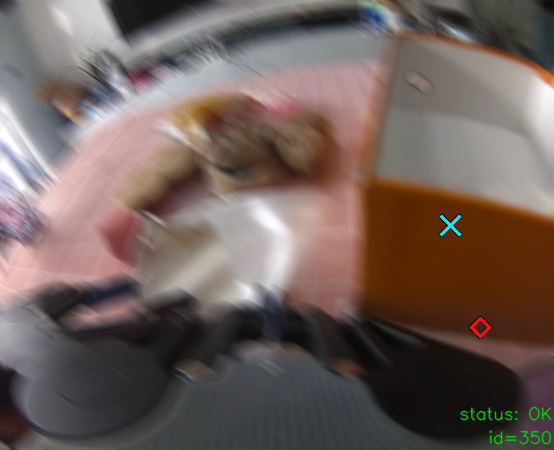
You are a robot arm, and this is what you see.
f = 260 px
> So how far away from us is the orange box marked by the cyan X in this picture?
71 mm
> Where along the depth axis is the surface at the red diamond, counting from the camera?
112 mm
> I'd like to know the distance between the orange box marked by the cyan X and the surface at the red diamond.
99 mm
